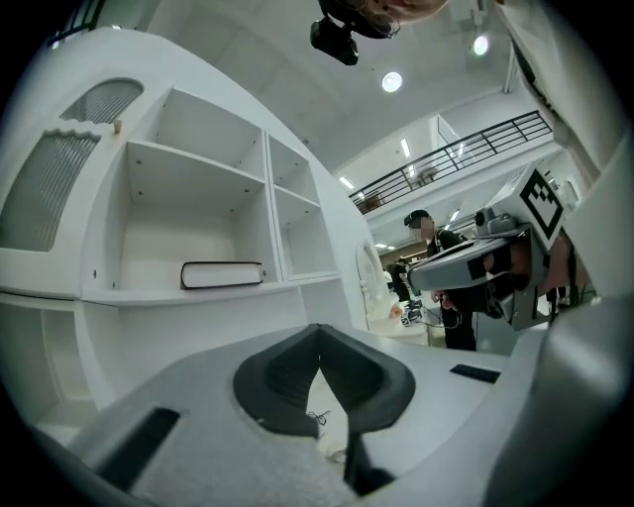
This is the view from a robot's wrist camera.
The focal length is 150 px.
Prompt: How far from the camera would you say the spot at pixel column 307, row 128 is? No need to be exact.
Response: 4.0 m.

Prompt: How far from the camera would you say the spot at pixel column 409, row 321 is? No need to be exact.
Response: 1.0 m.

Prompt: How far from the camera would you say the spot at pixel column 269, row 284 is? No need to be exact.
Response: 0.3 m.

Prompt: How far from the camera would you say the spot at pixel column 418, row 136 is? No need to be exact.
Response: 3.8 m.

